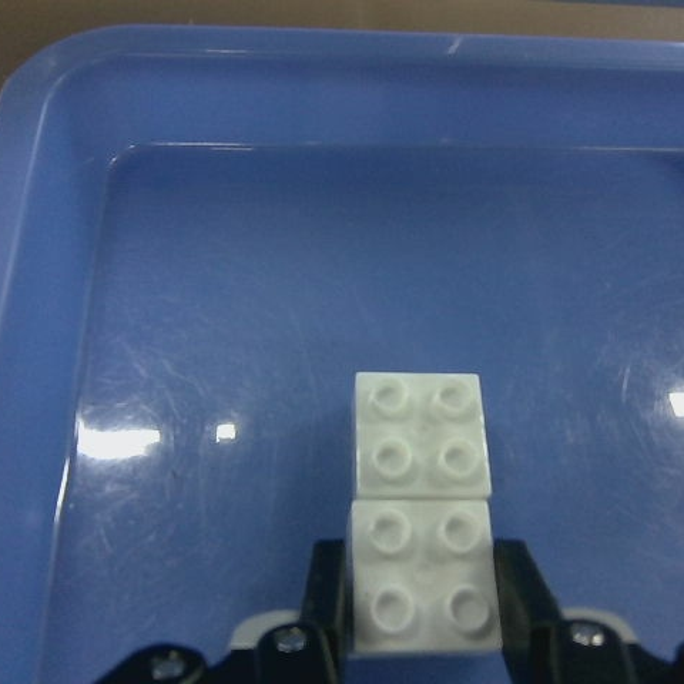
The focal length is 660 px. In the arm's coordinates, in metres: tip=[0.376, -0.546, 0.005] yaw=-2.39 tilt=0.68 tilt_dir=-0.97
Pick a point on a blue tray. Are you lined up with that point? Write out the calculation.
Blue tray: pixel (223, 221)
Spot straight below the gripper: (419, 580)
Gap right in the image ≈ -0.058 m
Gap up in the image ≈ 0.111 m
Image right, in the arm's axes = (cos(yaw), sin(yaw)) = (cos(-2.39), sin(-2.39)) = (-0.731, -0.683)
Image up, in the arm's axes = (-sin(yaw), cos(yaw)) = (0.683, -0.731)
Move = gap right × image right + gap up × image up = -0.058 × (-0.731, -0.683) + 0.111 × (0.683, -0.731) = (0.118, -0.042) m
Target = tip + move = (0.376, -0.546) + (0.118, -0.042) = (0.494, -0.588) m
Distance to move = √(0.118² + (-0.042)²) = 0.125 m
Lined up (within 0.02 m)? 0.125 ≥ 0.02, so no
